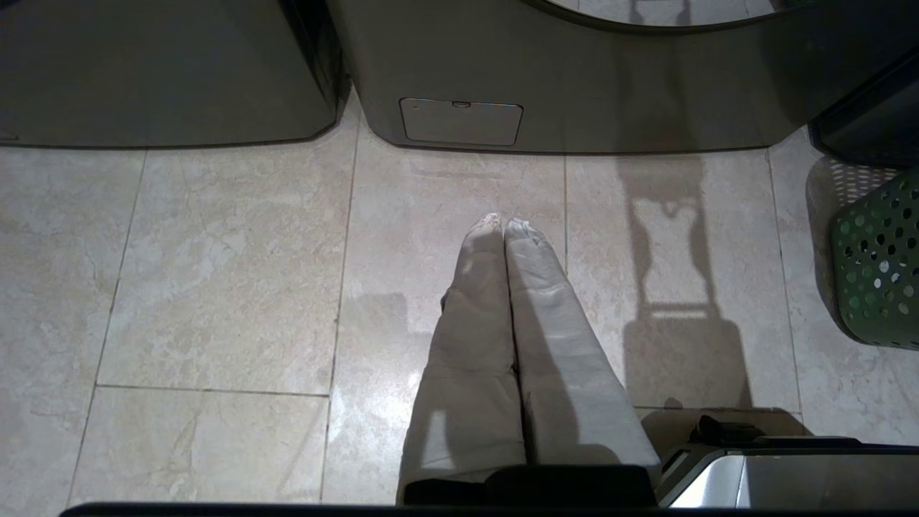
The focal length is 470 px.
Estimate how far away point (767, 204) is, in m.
0.733
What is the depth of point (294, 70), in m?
0.598
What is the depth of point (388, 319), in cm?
69.0
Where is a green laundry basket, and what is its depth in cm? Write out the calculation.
Position in the image: (876, 225)
Edge pixels: (874, 190), (874, 344)
Size in the image = 344 − 190 = 154 px
Real size ≈ 20.9 cm
Depth = focal length × real size / size in the image = 470 × 20.9 / 154 = 63.8 cm
